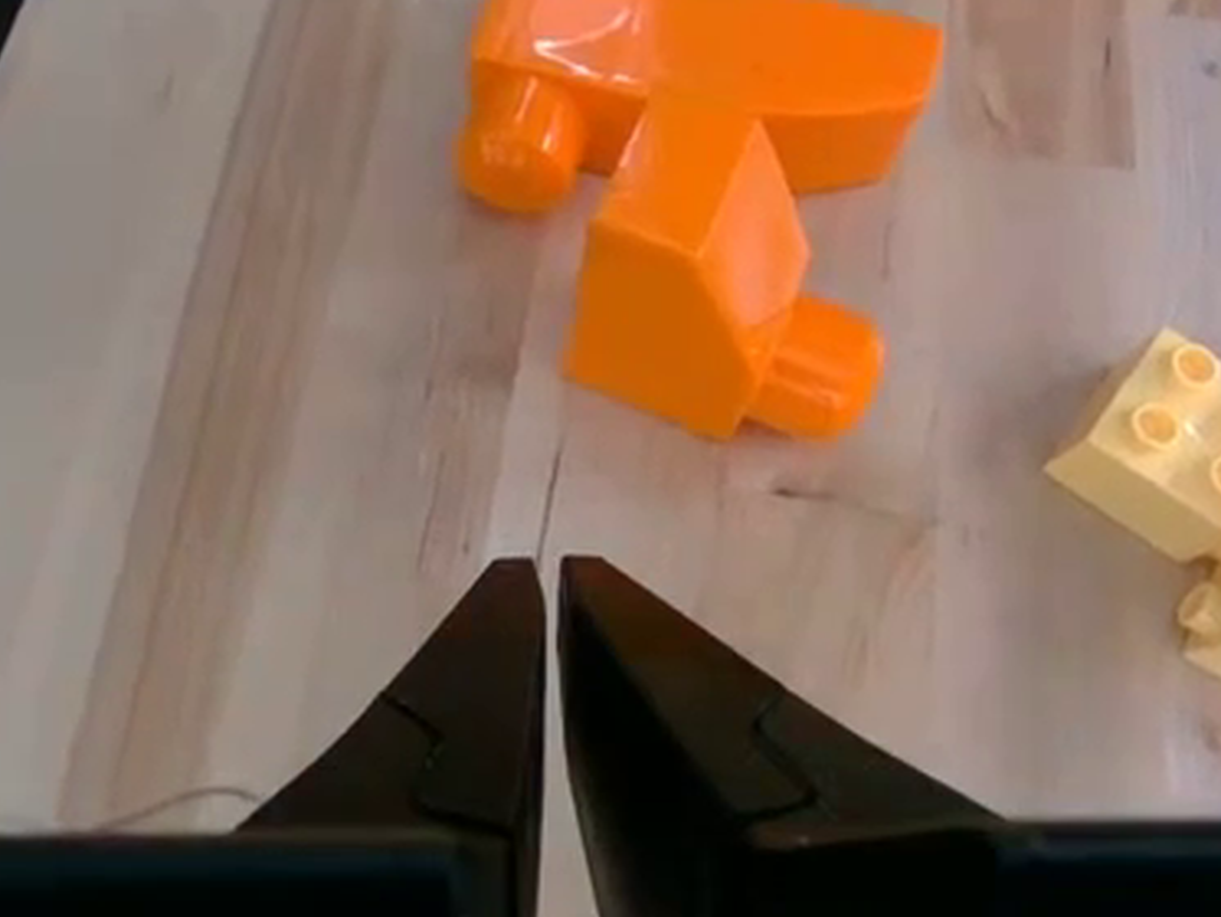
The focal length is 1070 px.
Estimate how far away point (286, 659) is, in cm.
20.9
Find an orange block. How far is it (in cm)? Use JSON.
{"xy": [708, 345], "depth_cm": 19.2}
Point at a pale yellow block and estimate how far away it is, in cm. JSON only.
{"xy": [1173, 460], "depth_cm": 19.9}
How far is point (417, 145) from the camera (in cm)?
25.1
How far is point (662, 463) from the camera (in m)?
0.222
